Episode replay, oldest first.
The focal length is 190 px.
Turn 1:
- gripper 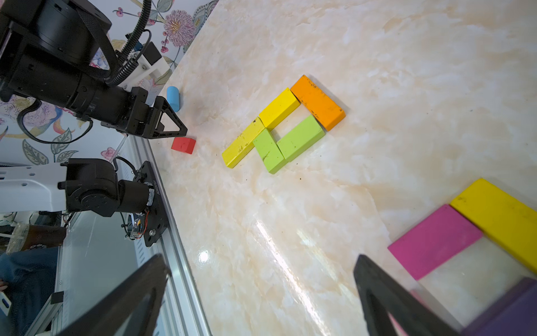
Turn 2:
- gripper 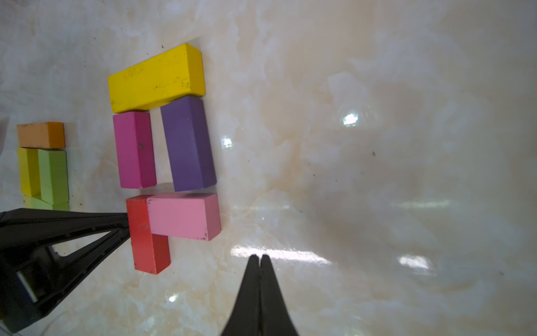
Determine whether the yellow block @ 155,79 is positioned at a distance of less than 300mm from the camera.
yes

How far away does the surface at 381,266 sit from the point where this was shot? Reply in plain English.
Around 105mm.

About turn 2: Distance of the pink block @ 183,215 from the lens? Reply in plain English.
Its depth is about 142mm.

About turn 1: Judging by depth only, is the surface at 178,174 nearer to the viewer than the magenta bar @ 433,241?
no

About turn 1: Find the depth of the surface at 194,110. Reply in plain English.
That's 442mm.

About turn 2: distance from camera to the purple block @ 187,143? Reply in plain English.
133mm.

